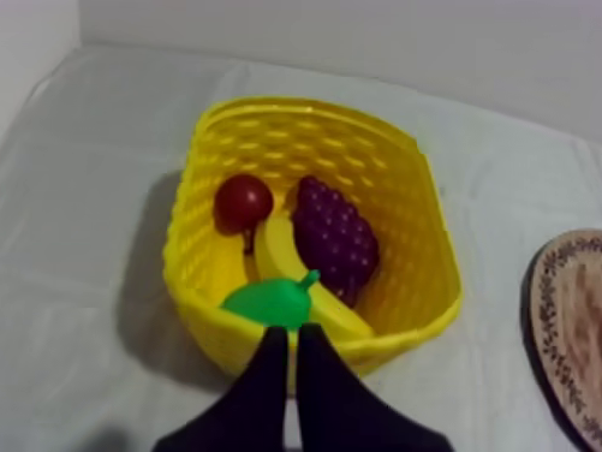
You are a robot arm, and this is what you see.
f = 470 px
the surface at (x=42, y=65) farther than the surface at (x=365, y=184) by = 0.112 metres
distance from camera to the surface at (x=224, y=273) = 0.395 metres
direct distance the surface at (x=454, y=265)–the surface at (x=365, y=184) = 0.159 metres
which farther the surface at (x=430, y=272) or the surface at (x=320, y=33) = the surface at (x=320, y=33)
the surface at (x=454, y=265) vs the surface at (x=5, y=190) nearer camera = the surface at (x=454, y=265)
